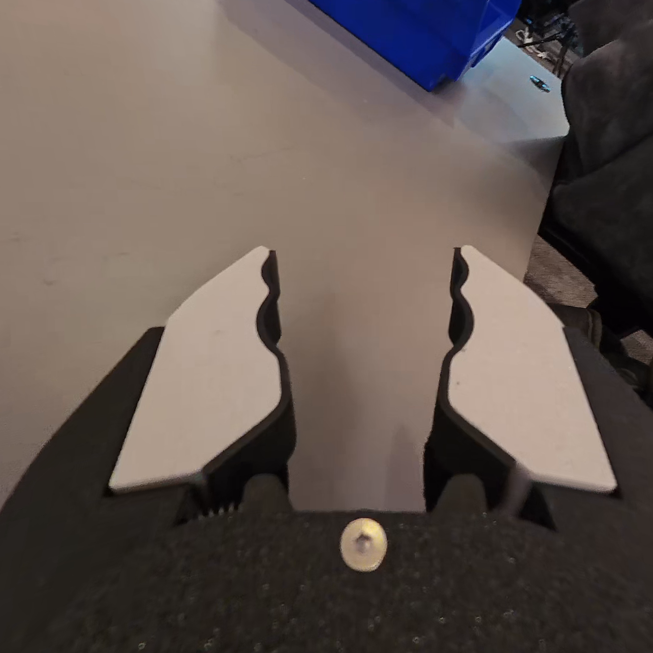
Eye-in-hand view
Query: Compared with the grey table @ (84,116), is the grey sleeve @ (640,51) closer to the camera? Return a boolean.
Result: False
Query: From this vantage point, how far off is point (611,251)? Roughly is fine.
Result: 34 centimeters
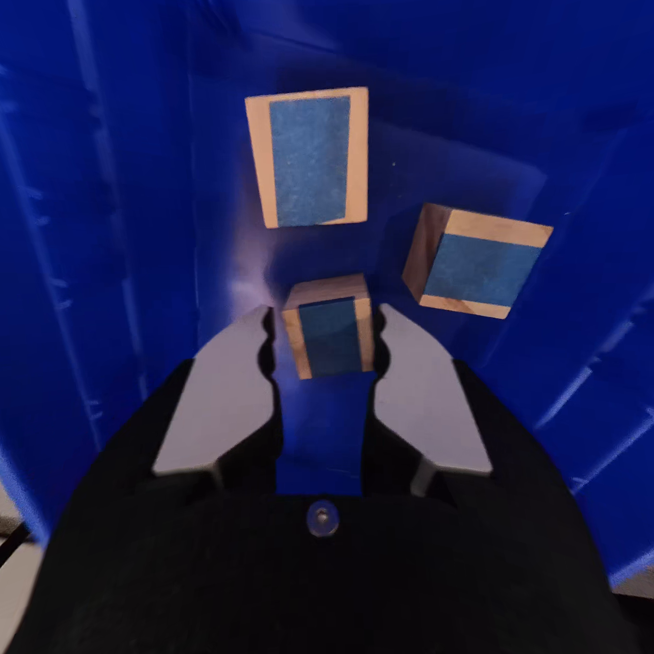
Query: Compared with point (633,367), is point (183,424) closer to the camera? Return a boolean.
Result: True
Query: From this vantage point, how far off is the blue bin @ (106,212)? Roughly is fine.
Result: 9 centimeters
